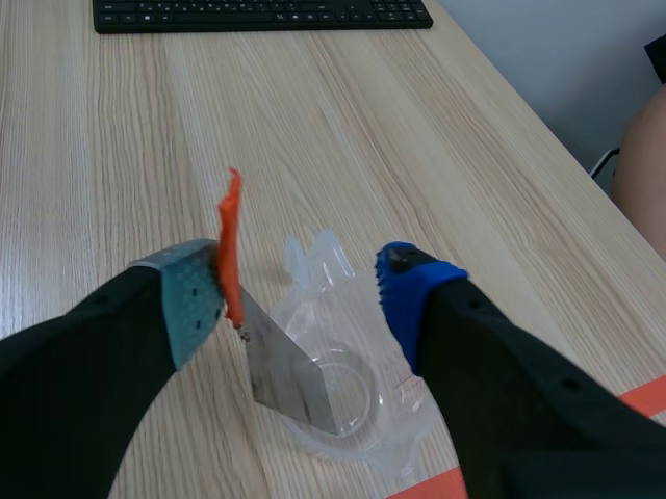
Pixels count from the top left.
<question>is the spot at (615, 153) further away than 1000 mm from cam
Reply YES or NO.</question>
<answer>NO</answer>
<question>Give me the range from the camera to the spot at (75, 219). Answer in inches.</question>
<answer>12.6 in</answer>
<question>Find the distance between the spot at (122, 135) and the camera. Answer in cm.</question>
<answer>37.7 cm</answer>
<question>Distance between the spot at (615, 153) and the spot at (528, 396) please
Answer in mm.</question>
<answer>699 mm</answer>
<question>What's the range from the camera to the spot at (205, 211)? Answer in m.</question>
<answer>0.344 m</answer>
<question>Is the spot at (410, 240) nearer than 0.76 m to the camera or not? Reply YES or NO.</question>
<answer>YES</answer>
